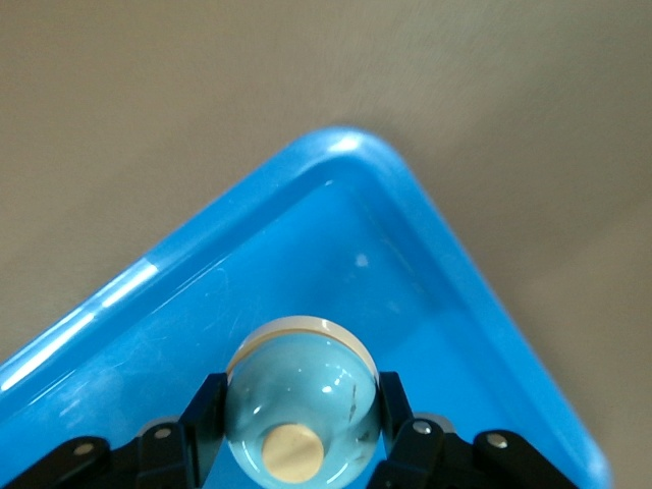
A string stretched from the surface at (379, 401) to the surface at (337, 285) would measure 9 centimetres.
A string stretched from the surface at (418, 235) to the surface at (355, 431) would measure 9 centimetres.
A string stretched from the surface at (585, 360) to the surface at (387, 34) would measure 22 centimetres.
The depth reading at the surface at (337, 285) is 22 centimetres.
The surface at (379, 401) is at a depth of 14 centimetres.
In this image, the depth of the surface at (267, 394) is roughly 13 centimetres.
